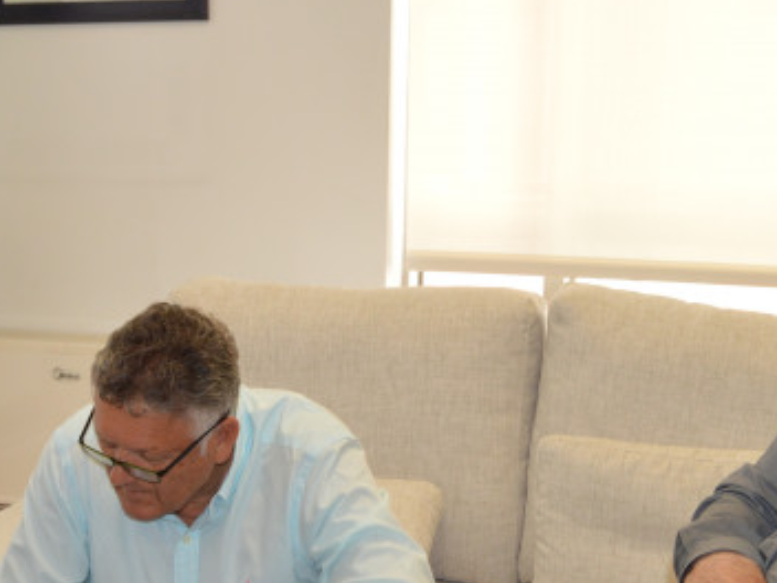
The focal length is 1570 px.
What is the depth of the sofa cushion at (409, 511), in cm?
277.1
